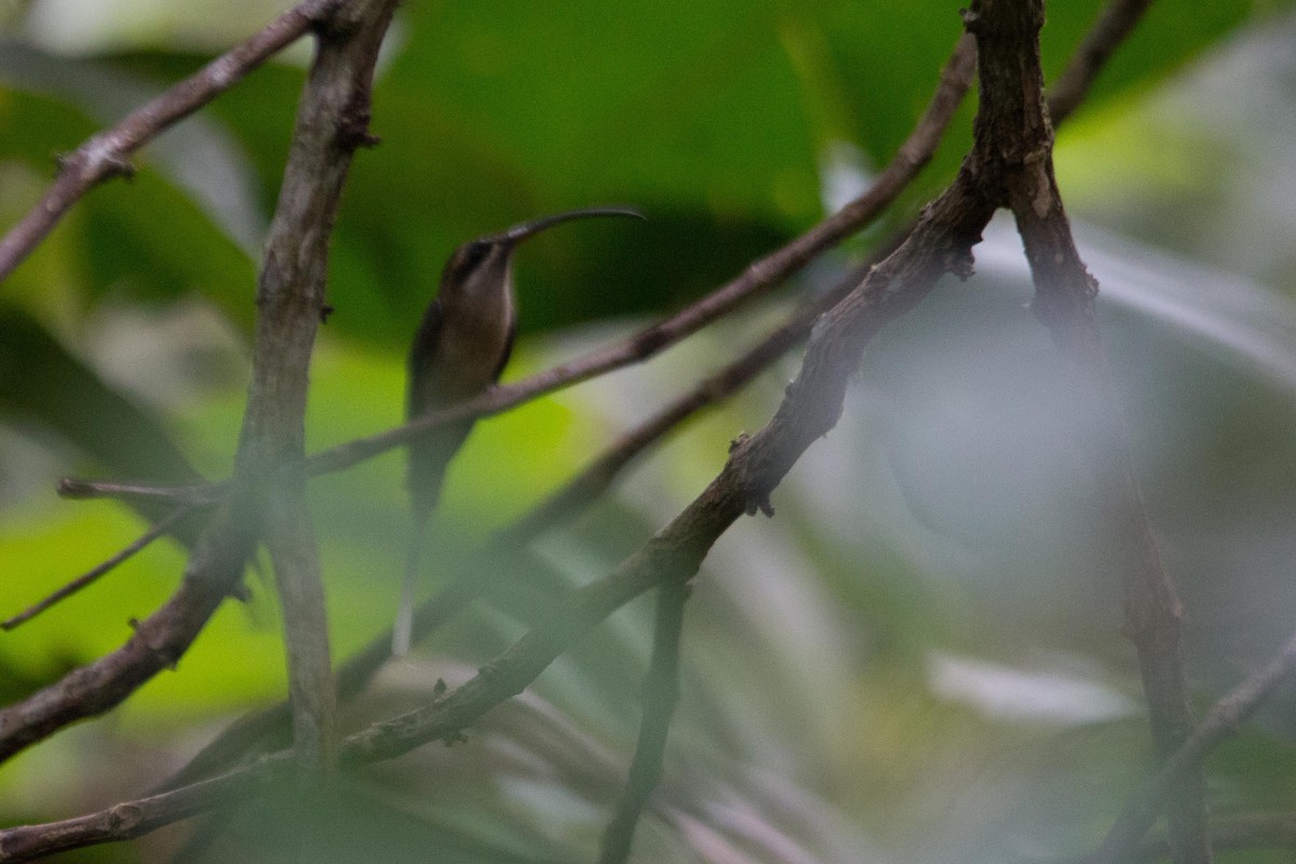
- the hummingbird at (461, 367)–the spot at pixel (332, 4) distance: 15 centimetres
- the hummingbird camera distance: 50 centimetres
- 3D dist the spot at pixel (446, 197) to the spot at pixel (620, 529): 11 centimetres
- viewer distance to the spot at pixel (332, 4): 36 centimetres
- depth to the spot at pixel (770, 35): 58 centimetres
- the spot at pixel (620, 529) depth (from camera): 57 centimetres
